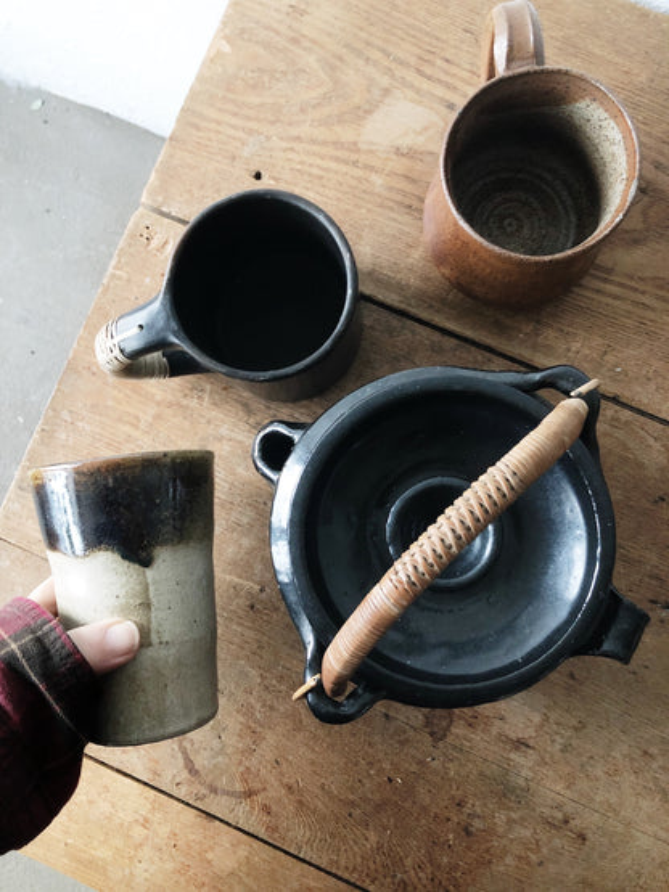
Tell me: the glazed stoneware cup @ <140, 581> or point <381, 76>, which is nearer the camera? the glazed stoneware cup @ <140, 581>
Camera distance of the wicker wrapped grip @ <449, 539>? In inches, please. 17.0 inches
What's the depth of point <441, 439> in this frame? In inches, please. 21.9 inches
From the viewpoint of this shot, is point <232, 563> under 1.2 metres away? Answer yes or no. yes
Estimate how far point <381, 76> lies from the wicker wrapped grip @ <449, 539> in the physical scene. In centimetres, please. 28.2 centimetres
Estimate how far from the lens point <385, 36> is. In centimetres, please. 59.9 centimetres
